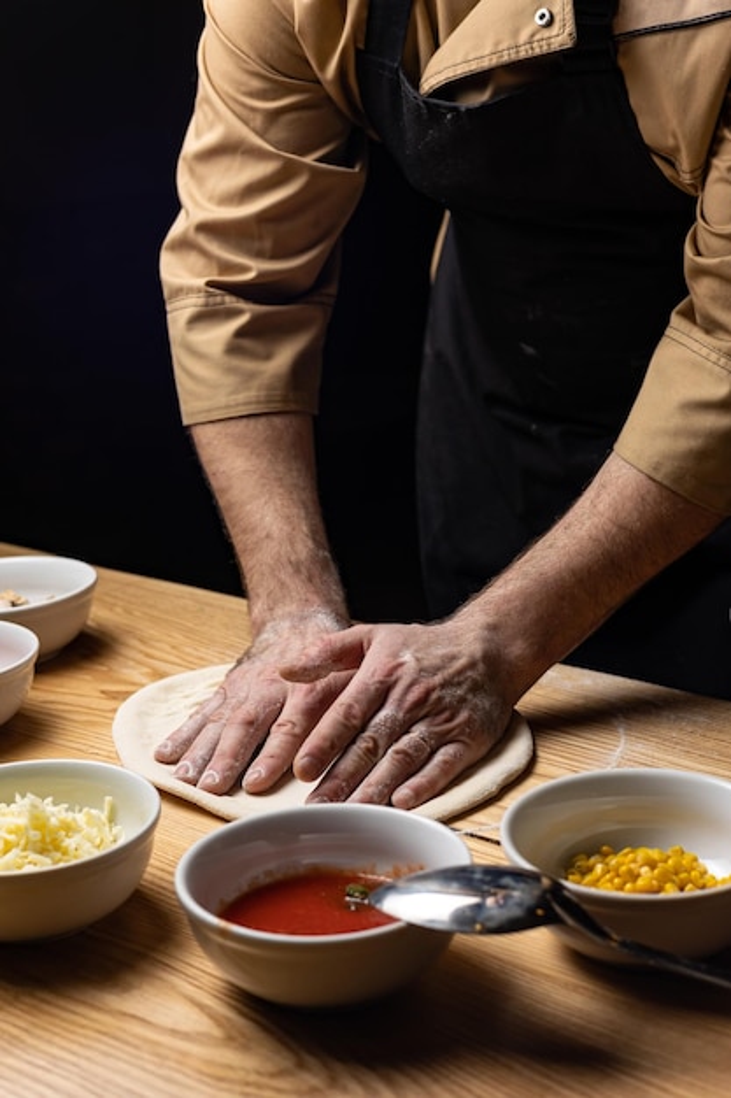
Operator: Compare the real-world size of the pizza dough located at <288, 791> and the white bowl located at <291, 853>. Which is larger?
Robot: The pizza dough.
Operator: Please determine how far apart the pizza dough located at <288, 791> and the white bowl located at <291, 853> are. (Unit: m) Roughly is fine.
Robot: 0.2 metres.
